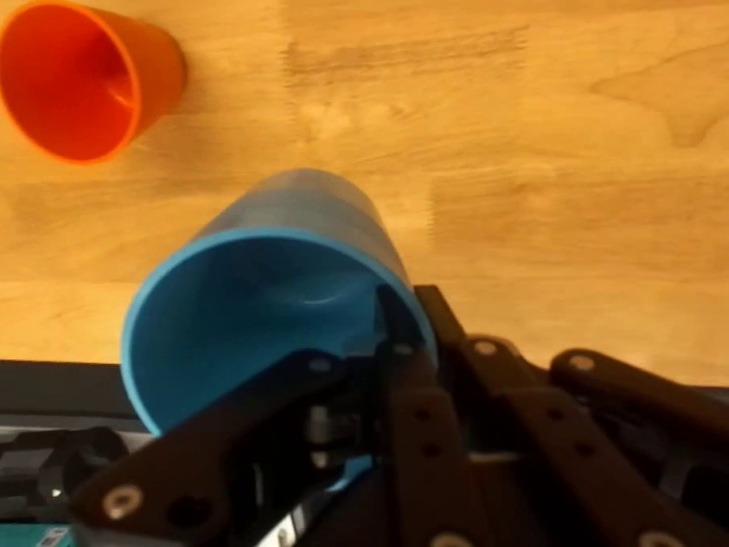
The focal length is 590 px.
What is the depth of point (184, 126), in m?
0.372
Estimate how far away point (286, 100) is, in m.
0.352
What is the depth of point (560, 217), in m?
0.347
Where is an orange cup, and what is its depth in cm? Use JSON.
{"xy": [70, 84], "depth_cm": 34.2}
